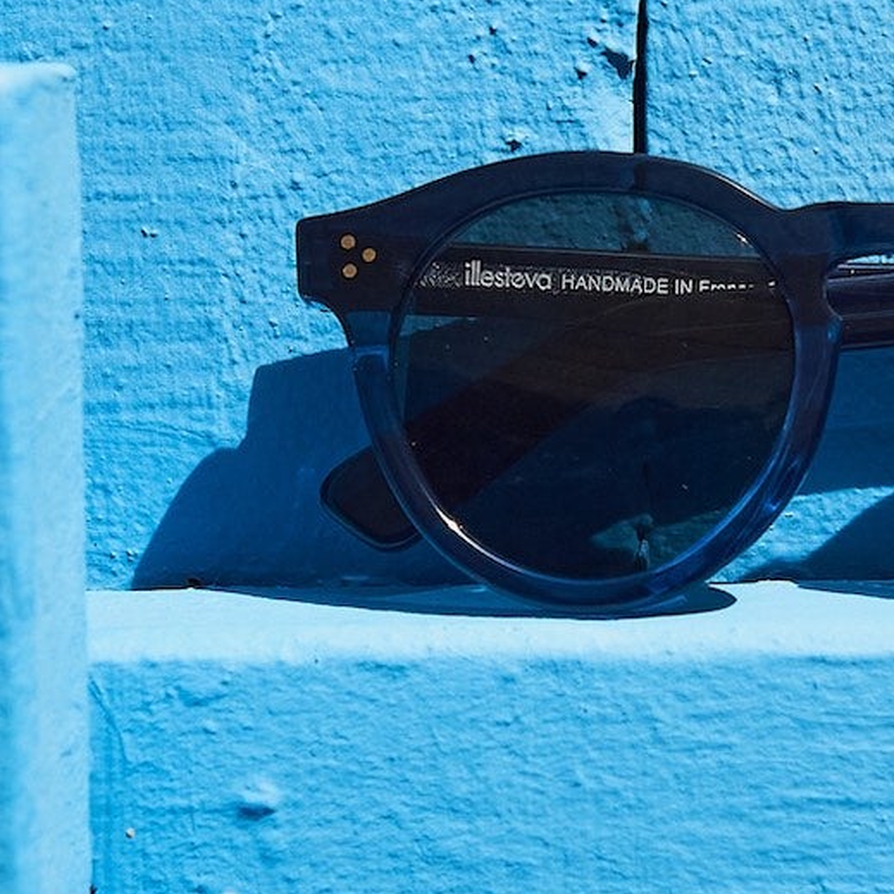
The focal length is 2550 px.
(1) what depth is the dark tinted lens @ (593, 379) at
I need it in mm. Tell me briefly.
Solution: Maybe 307 mm.
(2) How wide does the dark tinted lens @ (593, 379) measure? I need it in mm. Tell me briefly.
Solution: About 48 mm.
